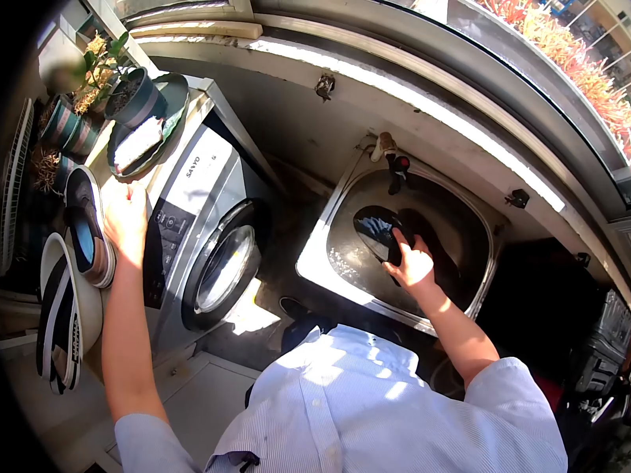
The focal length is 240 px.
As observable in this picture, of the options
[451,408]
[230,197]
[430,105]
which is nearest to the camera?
[451,408]

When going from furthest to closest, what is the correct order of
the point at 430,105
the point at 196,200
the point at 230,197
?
the point at 230,197 > the point at 196,200 > the point at 430,105

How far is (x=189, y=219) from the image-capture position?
0.458m

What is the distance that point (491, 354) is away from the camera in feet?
0.975

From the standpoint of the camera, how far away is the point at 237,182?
0.580m

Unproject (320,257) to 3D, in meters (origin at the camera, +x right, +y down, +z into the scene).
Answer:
(0.011, 0.049, 0.569)

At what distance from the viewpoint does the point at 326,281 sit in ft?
1.841

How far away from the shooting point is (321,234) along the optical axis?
56.9cm

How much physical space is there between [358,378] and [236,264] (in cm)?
71.3

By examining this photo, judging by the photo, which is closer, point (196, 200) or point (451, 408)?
point (451, 408)

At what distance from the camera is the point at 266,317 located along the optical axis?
127.8 centimetres

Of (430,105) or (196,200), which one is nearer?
(430,105)

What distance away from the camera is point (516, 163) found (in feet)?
0.807

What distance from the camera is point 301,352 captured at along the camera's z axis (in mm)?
350

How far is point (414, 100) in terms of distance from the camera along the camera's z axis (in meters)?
0.262

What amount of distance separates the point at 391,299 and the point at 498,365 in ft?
1.251

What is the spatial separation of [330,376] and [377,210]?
376 mm

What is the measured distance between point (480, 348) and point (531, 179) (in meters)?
0.295

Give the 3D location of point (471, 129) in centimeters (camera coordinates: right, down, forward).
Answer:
(20.5, -15.0, 25.5)

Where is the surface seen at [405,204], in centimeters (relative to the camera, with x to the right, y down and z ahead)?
(26.5, -9.7, 67.9)

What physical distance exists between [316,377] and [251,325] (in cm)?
112.3

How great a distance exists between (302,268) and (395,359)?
29.1cm
